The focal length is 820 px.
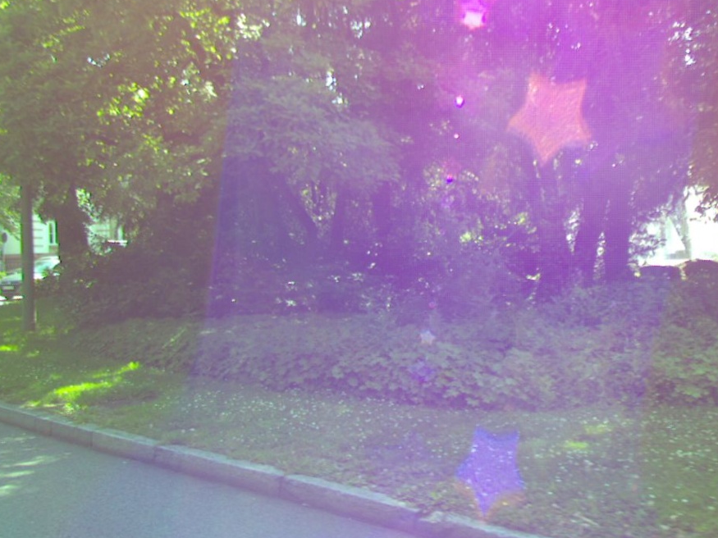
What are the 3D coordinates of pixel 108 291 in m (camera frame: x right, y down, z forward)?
(-3.71, 0.33, 12.65)

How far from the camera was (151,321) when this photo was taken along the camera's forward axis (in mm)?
11796

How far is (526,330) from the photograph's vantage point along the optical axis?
8248 mm

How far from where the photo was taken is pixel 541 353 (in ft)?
25.1

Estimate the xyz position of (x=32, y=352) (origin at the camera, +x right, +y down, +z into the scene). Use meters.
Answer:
(-4.69, 1.16, 12.32)

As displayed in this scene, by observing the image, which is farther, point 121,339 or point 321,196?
point 321,196

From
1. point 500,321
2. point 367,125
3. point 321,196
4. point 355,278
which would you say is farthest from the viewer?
point 321,196

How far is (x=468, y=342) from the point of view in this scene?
7568 mm

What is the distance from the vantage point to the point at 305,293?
12.3 m

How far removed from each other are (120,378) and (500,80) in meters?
6.24

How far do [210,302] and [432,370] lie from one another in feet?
17.3

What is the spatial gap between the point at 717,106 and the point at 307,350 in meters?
5.97

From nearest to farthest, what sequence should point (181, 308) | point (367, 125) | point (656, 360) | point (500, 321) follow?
point (656, 360) < point (500, 321) < point (367, 125) < point (181, 308)

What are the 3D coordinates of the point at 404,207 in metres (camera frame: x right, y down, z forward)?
(1.34, -1.71, 23.30)

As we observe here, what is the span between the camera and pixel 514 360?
7.08m

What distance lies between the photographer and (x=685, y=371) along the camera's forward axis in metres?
6.51

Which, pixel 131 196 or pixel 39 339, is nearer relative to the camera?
pixel 39 339

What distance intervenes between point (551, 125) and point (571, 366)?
6061 millimetres

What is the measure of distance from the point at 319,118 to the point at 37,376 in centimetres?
435

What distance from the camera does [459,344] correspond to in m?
8.13

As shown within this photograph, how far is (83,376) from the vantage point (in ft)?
30.8

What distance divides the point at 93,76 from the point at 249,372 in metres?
4.20

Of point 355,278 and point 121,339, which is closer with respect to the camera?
point 121,339
